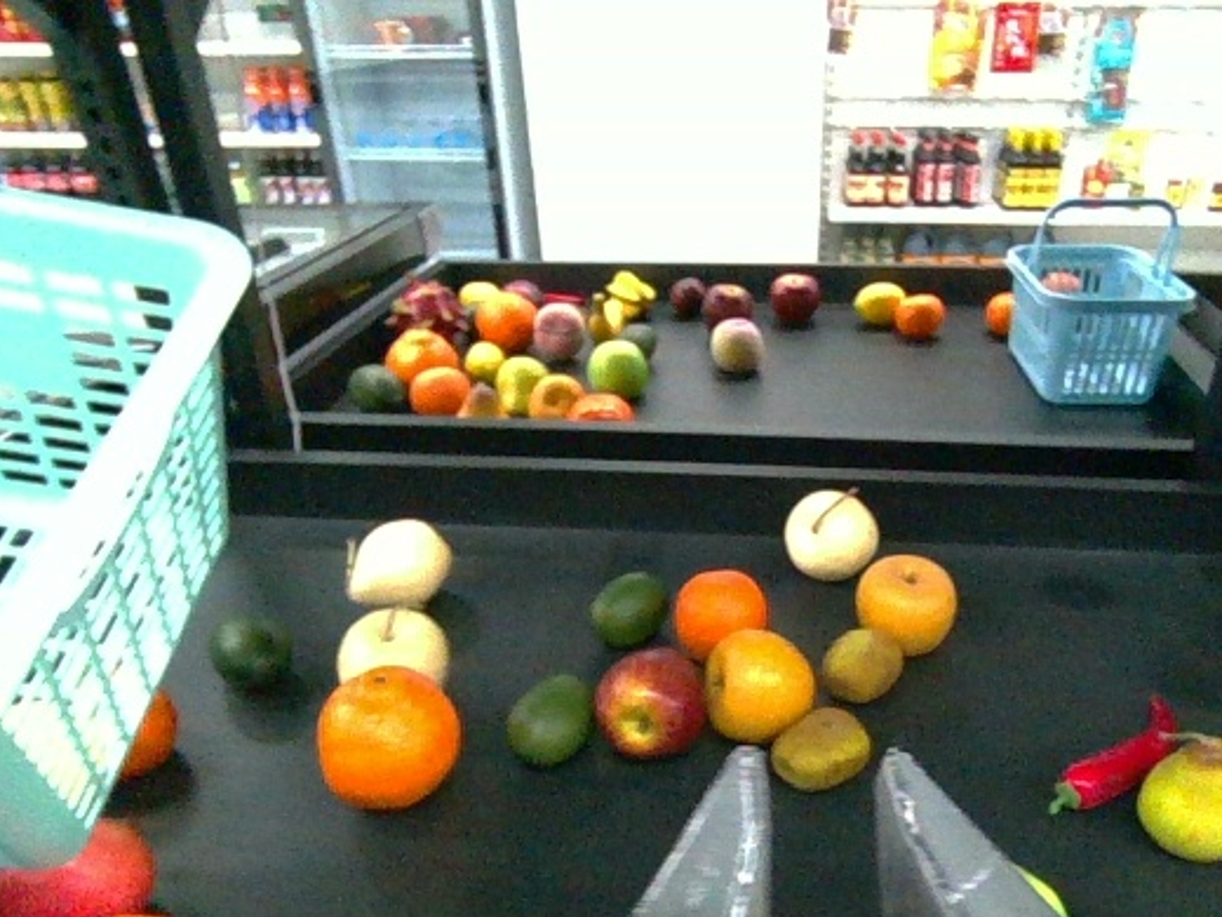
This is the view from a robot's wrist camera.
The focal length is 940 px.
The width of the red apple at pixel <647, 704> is 0.079 m.
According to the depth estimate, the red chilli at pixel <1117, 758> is 0.661 m from the camera.
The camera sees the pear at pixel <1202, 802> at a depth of 0.588 m.
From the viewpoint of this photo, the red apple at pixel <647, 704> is 0.661 m away.
